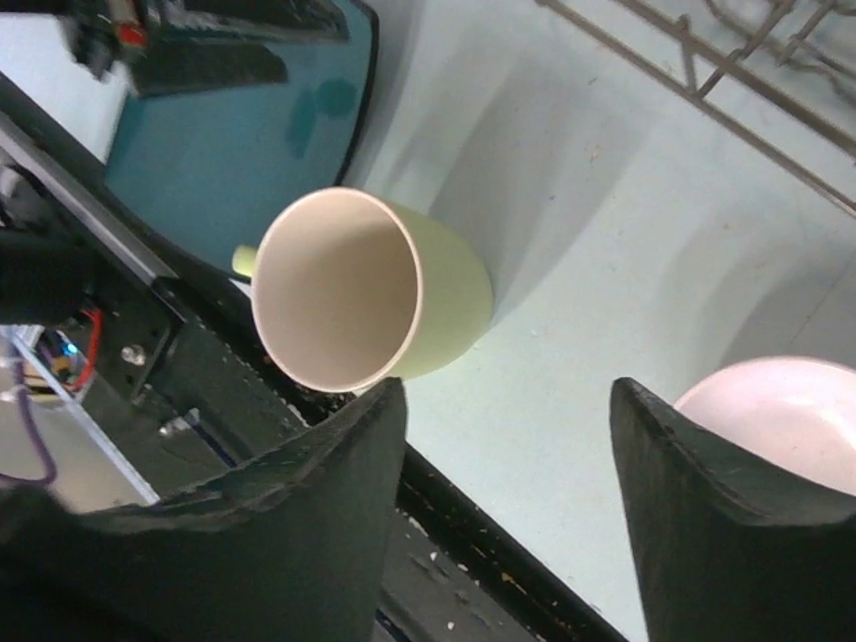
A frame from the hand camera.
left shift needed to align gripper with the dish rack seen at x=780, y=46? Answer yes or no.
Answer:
no
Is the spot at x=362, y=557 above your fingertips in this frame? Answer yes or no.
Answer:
No.
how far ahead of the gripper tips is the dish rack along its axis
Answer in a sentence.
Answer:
I'd say 7.3 inches.
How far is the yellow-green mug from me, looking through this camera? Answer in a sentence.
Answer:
I'd say 11.2 inches.
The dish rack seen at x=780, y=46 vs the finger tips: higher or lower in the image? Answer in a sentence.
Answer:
The dish rack seen at x=780, y=46 is higher in the image.
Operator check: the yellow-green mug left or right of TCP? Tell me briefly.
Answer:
Left!
